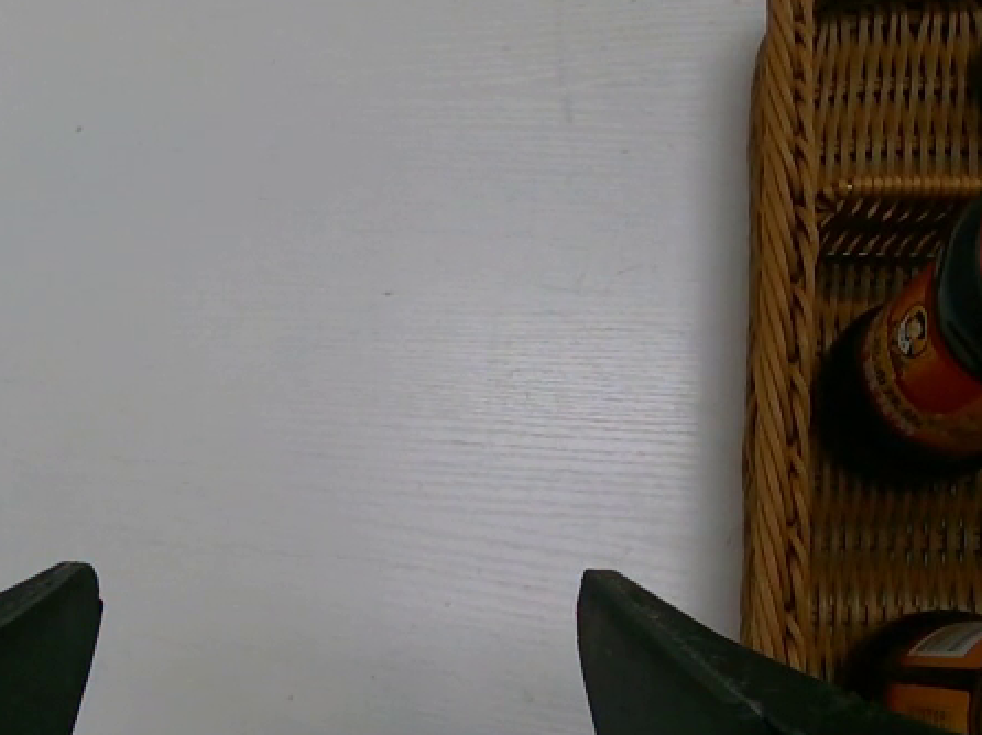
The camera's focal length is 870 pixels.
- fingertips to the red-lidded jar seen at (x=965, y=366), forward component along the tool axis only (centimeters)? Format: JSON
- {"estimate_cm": 9}
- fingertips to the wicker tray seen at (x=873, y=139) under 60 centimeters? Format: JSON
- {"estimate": true}
